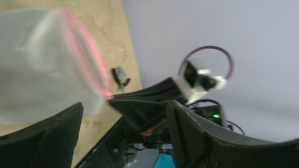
The horizontal offset in the image from the tool tip to the bag at <18, 66> is 0.11 m left.
Along the gripper's pointing direction, the bag at <18, 66> lies ahead of the fingertips by 0.04 m.
